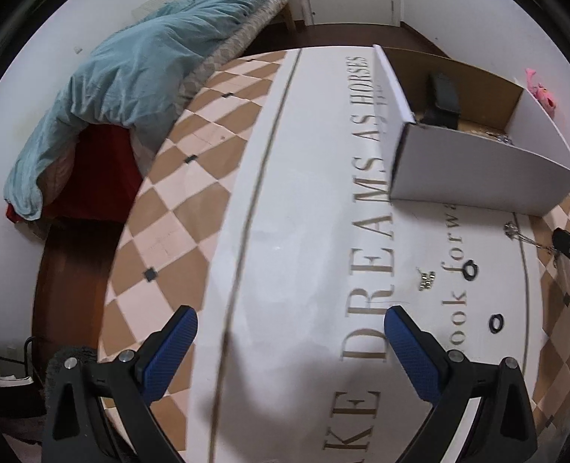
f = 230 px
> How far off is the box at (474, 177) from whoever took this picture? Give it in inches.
Maybe 4.2in.
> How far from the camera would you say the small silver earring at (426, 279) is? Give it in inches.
4.9in from the camera.
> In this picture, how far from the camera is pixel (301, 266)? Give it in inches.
Approximately 5.8in.
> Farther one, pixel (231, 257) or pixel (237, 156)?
Pixel (237, 156) is the farther one.
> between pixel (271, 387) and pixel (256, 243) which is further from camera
Pixel (256, 243) is farther.
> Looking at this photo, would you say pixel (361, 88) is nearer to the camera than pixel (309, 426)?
nope
